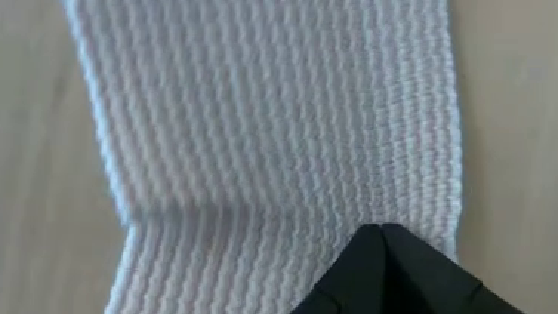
Query: What distance is point (332,280) from the camera at?
Result: 0.074 metres.
Query: Guess how far point (292,43) is from the lens.
Result: 0.093 metres.
Query: From where this photo was taken, how far away is point (350,71)?
Result: 0.095 metres.
Query: distance from camera to point (128,64)?
Result: 0.090 metres.
Query: Give me the depth of point (456,77).
Result: 0.097 metres.
Query: What's the distance to point (424,28) from the camera position?
Result: 0.094 metres.
Query: Find the depth of point (160,245).
Result: 0.096 metres.
